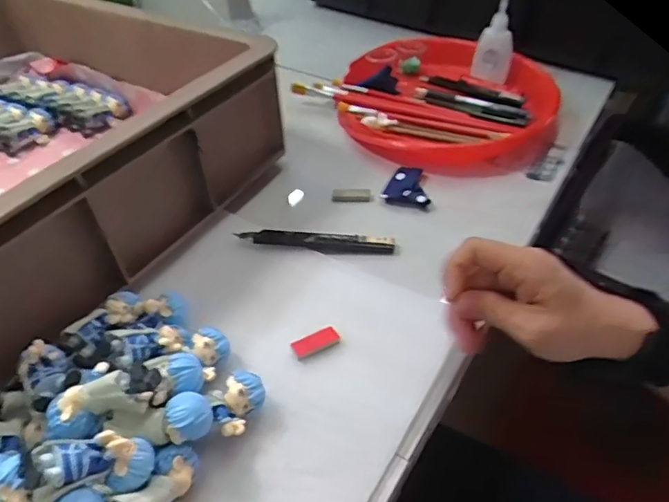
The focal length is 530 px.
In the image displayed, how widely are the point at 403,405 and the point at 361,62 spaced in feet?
1.47

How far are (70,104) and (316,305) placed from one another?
391 millimetres

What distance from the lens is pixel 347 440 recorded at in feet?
1.11

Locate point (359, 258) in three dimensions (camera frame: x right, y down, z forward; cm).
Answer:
(2.1, 0.6, 45.1)

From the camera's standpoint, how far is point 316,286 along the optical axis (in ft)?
1.39

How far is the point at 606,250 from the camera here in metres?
0.75

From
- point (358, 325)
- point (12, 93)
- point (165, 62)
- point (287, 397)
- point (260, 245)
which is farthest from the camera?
point (12, 93)

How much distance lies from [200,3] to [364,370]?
24.93 inches

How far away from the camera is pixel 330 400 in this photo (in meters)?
0.36

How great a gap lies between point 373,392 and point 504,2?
45.9 centimetres

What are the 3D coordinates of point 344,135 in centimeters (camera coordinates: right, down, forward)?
(1.1, -12.6, 57.9)

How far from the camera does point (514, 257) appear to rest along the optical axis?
0.32m

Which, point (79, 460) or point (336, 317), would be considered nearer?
point (79, 460)

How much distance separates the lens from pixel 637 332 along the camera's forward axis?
0.32 metres

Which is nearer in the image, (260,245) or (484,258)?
(484,258)

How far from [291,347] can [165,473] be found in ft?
0.39

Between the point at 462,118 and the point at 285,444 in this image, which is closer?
the point at 285,444

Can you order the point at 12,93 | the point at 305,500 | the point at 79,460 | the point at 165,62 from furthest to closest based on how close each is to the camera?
1. the point at 12,93
2. the point at 165,62
3. the point at 305,500
4. the point at 79,460

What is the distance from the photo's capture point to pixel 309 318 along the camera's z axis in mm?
400

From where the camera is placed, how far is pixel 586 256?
74.3cm

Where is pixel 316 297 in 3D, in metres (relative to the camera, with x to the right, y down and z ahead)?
(-0.014, 0.037, 0.415)

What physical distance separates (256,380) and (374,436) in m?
0.08

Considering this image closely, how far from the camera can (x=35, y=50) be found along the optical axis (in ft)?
2.09
